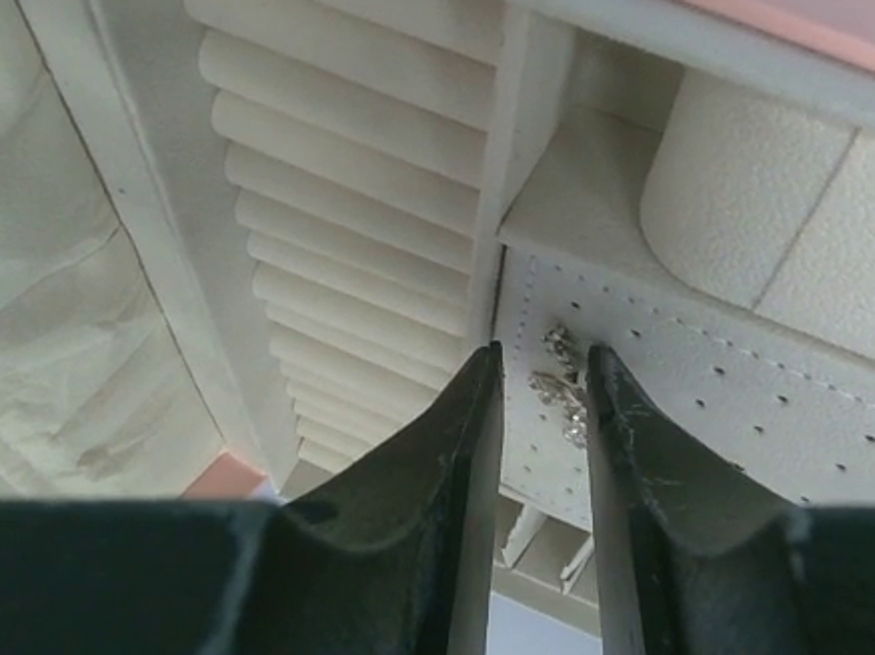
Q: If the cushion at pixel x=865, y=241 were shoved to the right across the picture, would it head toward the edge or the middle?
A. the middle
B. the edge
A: B
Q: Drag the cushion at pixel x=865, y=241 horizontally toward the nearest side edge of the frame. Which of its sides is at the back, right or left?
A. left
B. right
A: A
